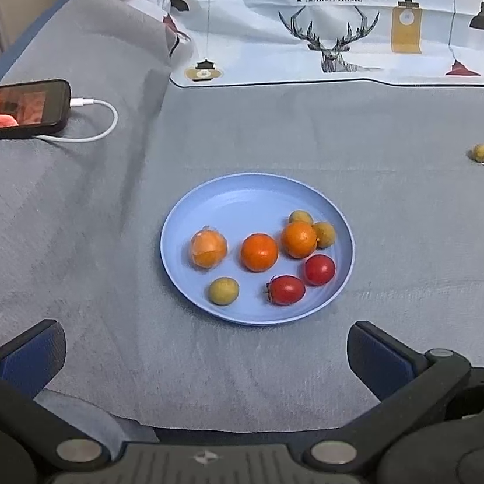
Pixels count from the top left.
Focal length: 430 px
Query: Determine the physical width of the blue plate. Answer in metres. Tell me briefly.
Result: About 0.196 m, judging by the image.
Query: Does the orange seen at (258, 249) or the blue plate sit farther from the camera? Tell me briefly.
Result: Farther: the blue plate
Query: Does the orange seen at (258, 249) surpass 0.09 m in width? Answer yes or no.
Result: no
